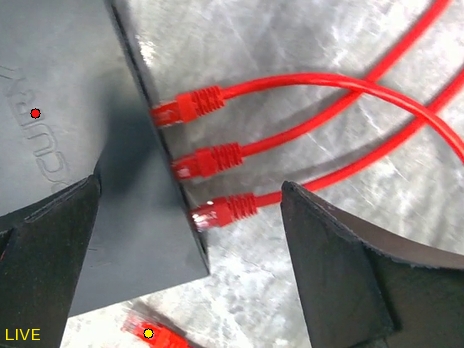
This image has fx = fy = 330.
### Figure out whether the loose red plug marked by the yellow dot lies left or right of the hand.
left

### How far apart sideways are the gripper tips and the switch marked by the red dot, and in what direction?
67 mm to the left

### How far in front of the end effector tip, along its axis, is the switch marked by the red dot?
approx. 20 mm

